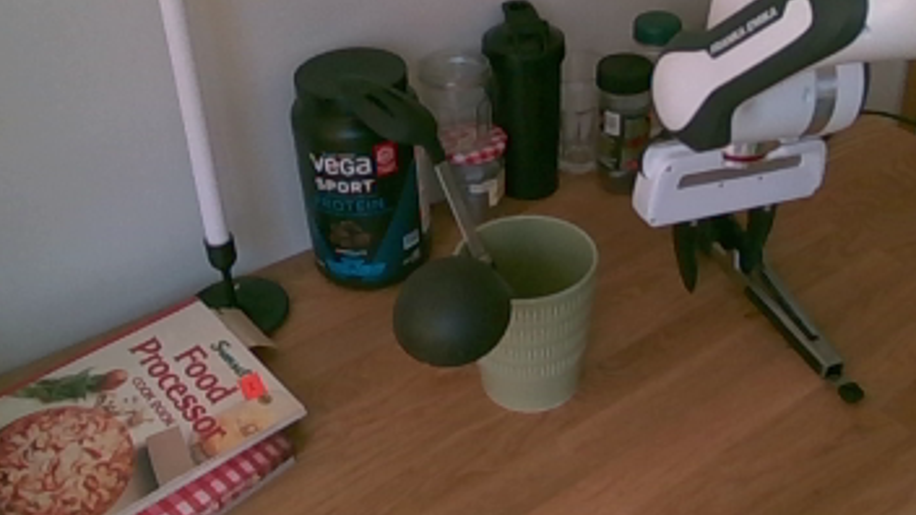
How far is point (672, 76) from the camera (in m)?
0.813
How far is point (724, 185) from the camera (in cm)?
98.4
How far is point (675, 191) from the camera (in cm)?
96.4
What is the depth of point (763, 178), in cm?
99.9
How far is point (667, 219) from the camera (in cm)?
97.8
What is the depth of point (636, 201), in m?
0.987
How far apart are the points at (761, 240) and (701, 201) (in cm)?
10.6
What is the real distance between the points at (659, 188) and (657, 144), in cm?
4.1
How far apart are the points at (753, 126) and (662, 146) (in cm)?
15.2
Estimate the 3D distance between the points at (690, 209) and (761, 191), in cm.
7.8
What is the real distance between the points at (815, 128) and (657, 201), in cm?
18.1
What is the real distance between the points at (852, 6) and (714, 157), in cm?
33.0
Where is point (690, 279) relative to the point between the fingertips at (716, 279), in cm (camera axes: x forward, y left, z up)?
-3.0, 3.2, 0.4
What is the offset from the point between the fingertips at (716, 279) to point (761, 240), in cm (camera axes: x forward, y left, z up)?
-1.9, -4.2, 4.2
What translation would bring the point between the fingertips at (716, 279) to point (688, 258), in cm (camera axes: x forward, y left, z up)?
-4.5, 3.7, 2.7
